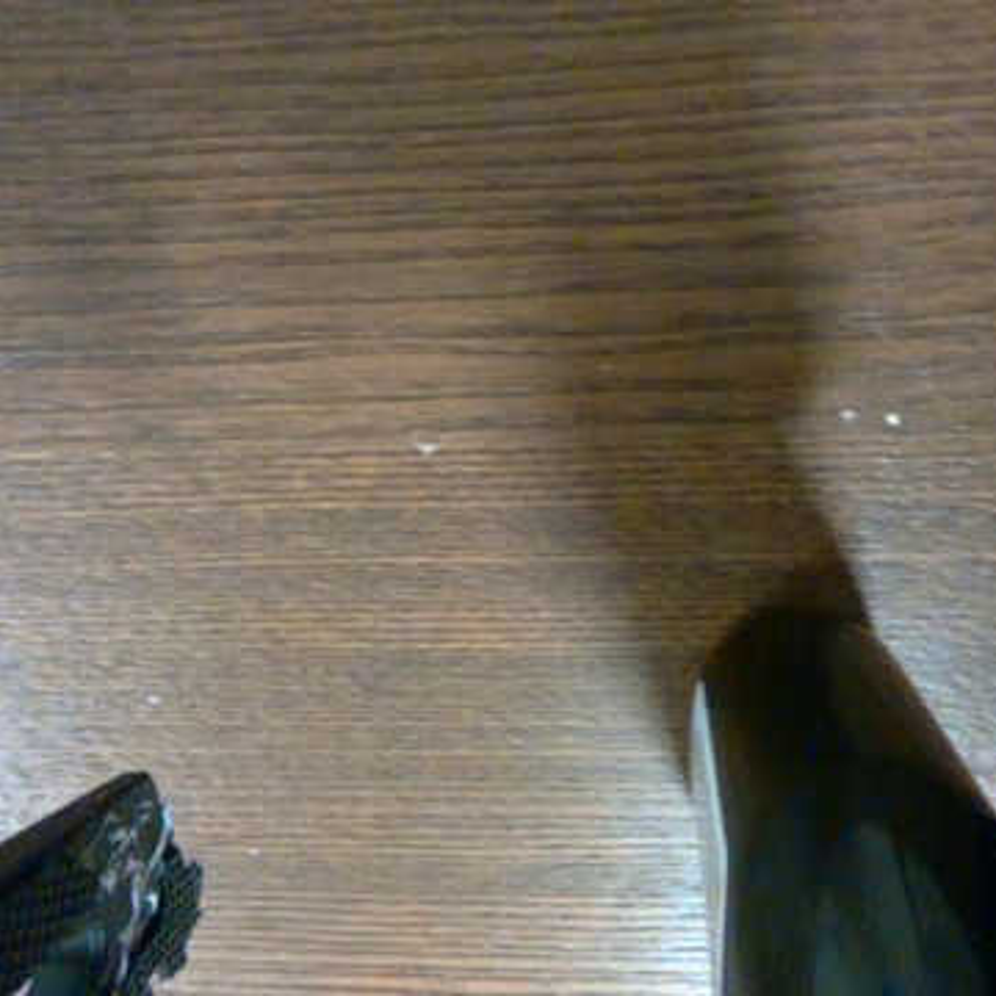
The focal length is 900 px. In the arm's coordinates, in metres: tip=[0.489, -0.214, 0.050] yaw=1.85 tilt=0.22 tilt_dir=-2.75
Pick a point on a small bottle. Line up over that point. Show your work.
Small bottle: pixel (870, 883)
Where the gripper would land: (574, 632)
Offset right in the image ~ 0.030 m
Offset up in the image ~ 0.000 m
Image right, in the arm's axes = (cos(yaw), sin(yaw)) = (cos(1.85), sin(1.85)) = (-0.276, 0.961)
Image up, in the arm's axes = (-sin(yaw), cos(yaw)) = (-0.961, -0.276)
Move = offset right * image right + offset up * image up = 0.030 * (-0.276, 0.961) + 0.000 * (-0.961, -0.276) = (-0.008, 0.029) m
Goal = tip + move = (0.489, -0.214) + (-0.008, 0.029) = (0.481, -0.185) m
Length of the move = sqrt((-0.008)**2 + 0.029**2) = 0.030 m
Lined up before moving (within 0.02 m)? 0.030 >= 0.02, so no
